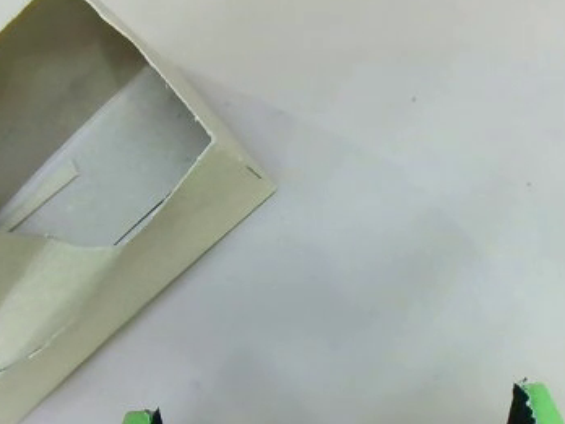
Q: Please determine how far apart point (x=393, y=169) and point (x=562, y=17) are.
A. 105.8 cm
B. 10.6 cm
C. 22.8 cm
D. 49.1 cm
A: B. 10.6 cm
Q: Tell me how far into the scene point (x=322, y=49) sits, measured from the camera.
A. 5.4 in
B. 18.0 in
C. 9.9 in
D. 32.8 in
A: C. 9.9 in
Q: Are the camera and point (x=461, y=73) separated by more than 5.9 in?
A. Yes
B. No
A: A. Yes
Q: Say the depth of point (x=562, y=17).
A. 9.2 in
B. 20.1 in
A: A. 9.2 in
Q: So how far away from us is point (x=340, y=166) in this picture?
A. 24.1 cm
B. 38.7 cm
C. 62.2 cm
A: A. 24.1 cm
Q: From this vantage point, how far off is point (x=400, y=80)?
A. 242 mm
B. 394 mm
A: A. 242 mm
